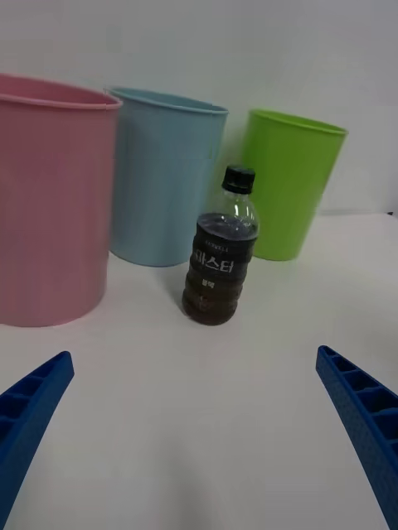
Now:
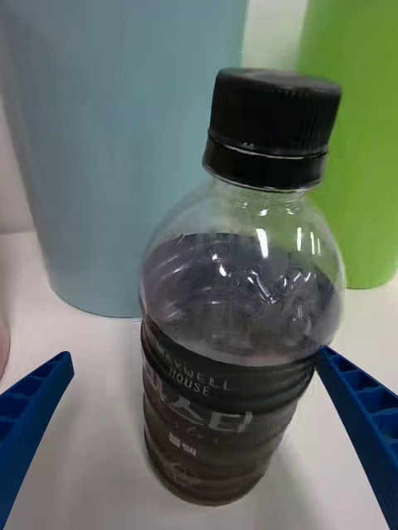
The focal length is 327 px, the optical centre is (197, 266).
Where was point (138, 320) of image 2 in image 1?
[164, 268]
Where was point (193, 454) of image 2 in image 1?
[212, 287]
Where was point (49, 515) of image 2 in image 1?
[148, 325]
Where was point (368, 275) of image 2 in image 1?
[282, 252]
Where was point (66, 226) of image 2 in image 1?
[136, 214]
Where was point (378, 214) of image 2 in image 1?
[285, 218]
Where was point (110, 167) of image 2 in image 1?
[165, 187]
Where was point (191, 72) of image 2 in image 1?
[203, 151]
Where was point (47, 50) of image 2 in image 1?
[149, 140]
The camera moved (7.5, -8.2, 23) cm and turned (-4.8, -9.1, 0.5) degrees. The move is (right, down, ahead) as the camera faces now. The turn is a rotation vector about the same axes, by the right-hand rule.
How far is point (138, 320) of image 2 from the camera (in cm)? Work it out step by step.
Same point in image 1: (164, 268)
Lens distortion: small
Without the rotation = (164, 268) rotated by (4.8, 9.1, -0.5) degrees = (216, 241)
Shift in y = 241 - 320 = -79 px
Pixels from centre = 241 - 266 = -25 px
Depth = (focal length * move down - pixels from centre * move ahead) / shift = (327 * (-8.2) - (-25) * 23) / (-79) = (-2681.4 - (-575)) / (-79) = -2106.4 / (-79) = 26.7 cm
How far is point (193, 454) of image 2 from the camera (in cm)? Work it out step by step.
Same point in image 1: (212, 287)
Lens distortion: small
Without the rotation = (212, 287) rotated by (4.8, 9.1, -0.5) degrees = (265, 259)
Shift in y = 259 - 454 = -195 px
Pixels from centre = 259 - 266 = -7 px
Depth = (focal length * move down - pixels from centre * move ahead) / shift = (327 * (-8.2) - (-7) * 23) / (-195) = (-2681.4 - (-161)) / (-195) = -2520.4 / (-195) = 12.9 cm
